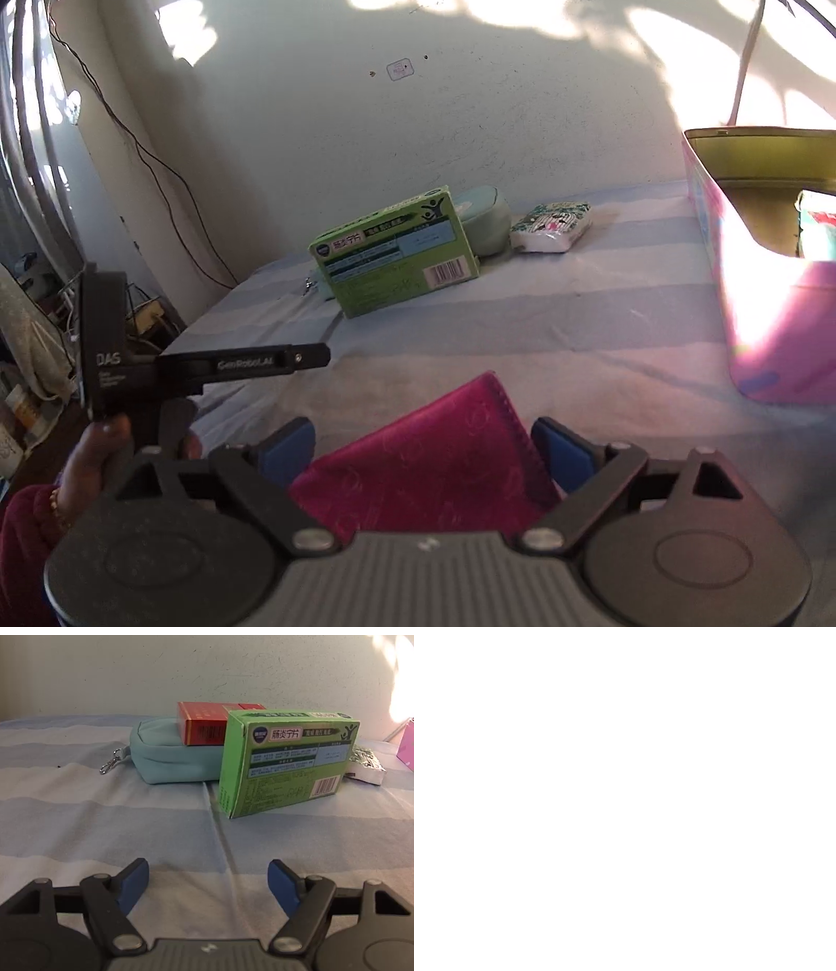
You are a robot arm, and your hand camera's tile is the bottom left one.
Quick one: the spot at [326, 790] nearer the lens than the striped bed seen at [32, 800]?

No.

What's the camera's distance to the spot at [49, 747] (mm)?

Roughly 290 mm.

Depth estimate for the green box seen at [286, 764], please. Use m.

Roughly 0.197 m.

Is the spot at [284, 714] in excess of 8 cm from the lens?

Yes.

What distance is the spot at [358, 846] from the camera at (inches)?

Roughly 7.6 in.

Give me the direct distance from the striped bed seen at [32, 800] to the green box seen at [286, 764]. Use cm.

Roughly 21.6 cm.

